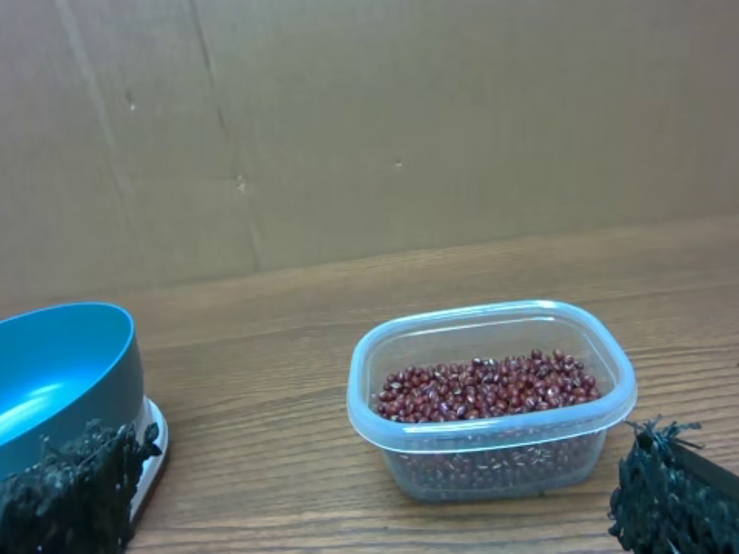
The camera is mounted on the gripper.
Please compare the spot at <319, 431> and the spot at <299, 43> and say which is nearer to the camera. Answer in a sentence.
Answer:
Of the spot at <319, 431> and the spot at <299, 43>, the lower depth value goes to the spot at <319, 431>.
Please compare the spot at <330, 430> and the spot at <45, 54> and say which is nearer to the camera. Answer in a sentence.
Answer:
Of the spot at <330, 430> and the spot at <45, 54>, the lower depth value goes to the spot at <330, 430>.
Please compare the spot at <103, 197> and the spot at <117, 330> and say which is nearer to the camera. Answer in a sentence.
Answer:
Of the spot at <103, 197> and the spot at <117, 330>, the lower depth value goes to the spot at <117, 330>.
